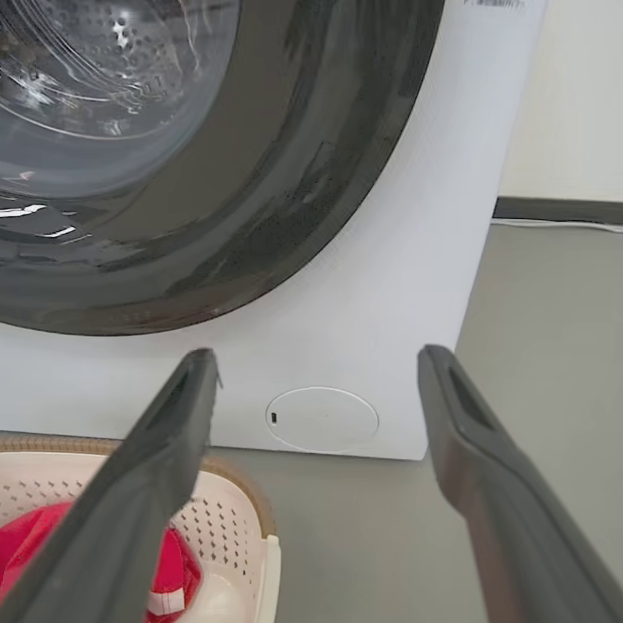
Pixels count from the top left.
Q: Quick check: width of the round white cover?
A: 0.111 metres
Q: depth from camera for the round white cover
A: 0.489 metres
